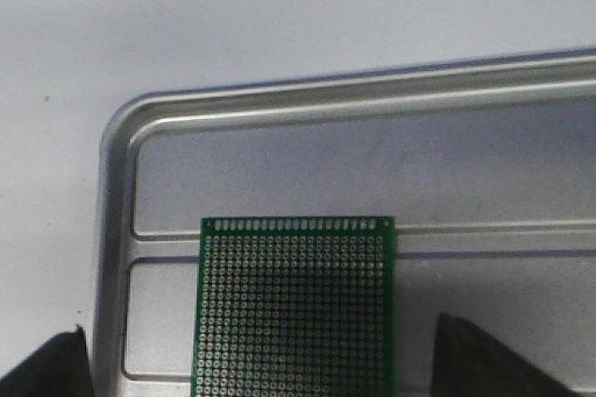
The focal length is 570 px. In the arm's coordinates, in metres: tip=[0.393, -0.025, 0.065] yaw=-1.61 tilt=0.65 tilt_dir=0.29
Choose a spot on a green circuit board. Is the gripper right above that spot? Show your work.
Green circuit board: pixel (291, 353)
Going straight down, the gripper lands at: (311, 365)
Gap right in the image: about -0.005 m
Gap up in the image: about 0.004 m
Image right, in the arm's axes = (cos(yaw), sin(yaw)) = (cos(-1.61), sin(-1.61)) = (-0.039, -0.999)
Image up, in the arm's axes = (-sin(yaw), cos(yaw)) = (0.999, -0.039)
Move = gap right * image right + gap up * image up = -0.005 * (-0.039, -0.999) + 0.004 * (0.999, -0.039) = (0.004, 0.005) m
Goal = tip + move = (0.393, -0.025) + (0.004, 0.005) = (0.397, -0.020) m
Length of the move = sqrt(0.004^2 + 0.005^2) = 0.006 m
Lined up (within 0.02 m)? 0.006 < 0.02, so yes
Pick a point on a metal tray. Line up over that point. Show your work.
Metal tray: pixel (115, 296)
Going straight down, the gripper lands at: (311, 365)
Gap right in the image: about -0.064 m
Gap up in the image: about 0.024 m
Image right, in the arm's axes = (cos(yaw), sin(yaw)) = (cos(-1.61), sin(-1.61)) = (-0.039, -0.999)
Image up, in the arm's axes = (-sin(yaw), cos(yaw)) = (0.999, -0.039)
Move = gap right * image right + gap up * image up = -0.064 * (-0.039, -0.999) + 0.024 * (0.999, -0.039) = (0.026, 0.063) m
Goal = tip + move = (0.393, -0.025) + (0.026, 0.063) = (0.419, 0.038) m
Length of the move = sqrt(0.026^2 + 0.063^2) = 0.068 m
Lined up before moving (within 0.02 m)? 0.068 >= 0.02, so no
